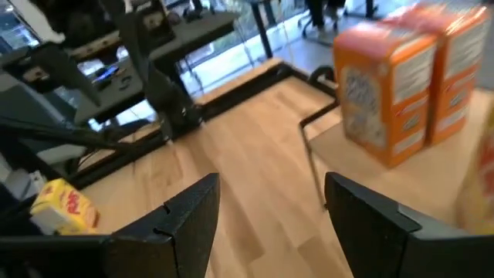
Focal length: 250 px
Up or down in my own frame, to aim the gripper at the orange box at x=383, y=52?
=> Shift up.
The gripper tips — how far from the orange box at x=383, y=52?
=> It measures 14.4 cm.
